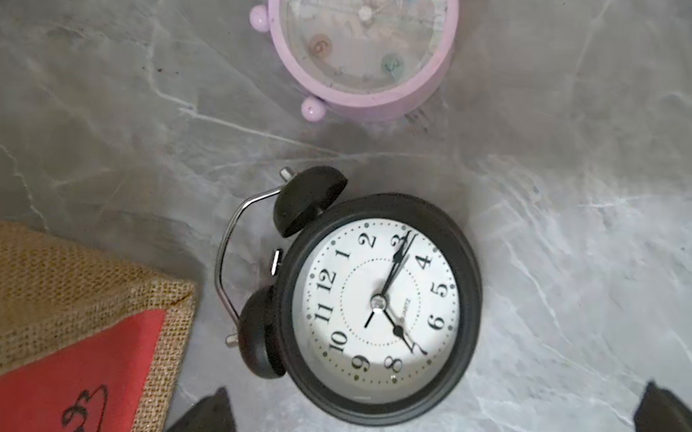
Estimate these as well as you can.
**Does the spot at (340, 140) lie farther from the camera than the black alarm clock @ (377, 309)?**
yes

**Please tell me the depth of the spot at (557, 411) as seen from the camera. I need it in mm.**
The depth is 209 mm.

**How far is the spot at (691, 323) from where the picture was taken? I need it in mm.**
That's 195 mm.

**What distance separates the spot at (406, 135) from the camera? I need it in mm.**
Estimated at 219 mm.

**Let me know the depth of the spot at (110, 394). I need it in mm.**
The depth is 210 mm.

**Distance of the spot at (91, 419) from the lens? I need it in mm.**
It's about 202 mm away.

